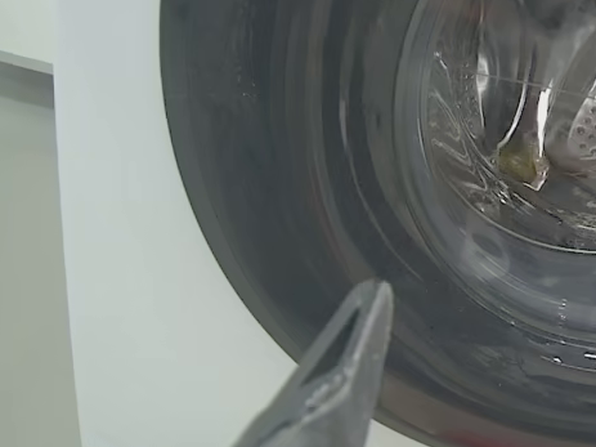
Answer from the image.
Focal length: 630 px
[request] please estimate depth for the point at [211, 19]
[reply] I'd say 294 millimeters.
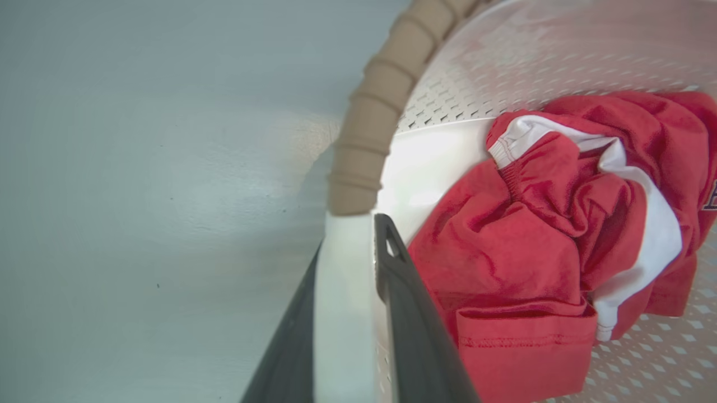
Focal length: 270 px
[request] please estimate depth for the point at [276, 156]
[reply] I'd say 192 millimeters.
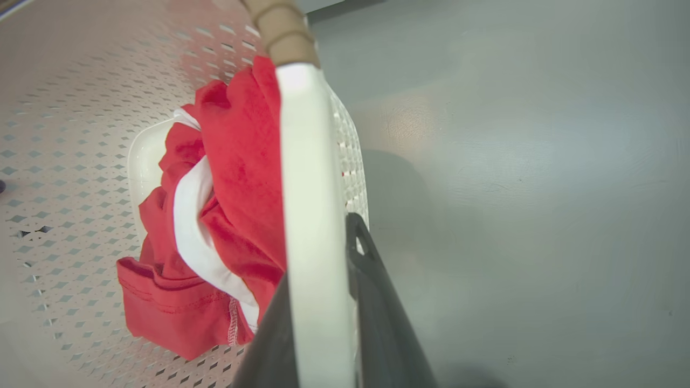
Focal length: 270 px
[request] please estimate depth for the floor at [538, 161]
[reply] I'd say 160 millimeters.
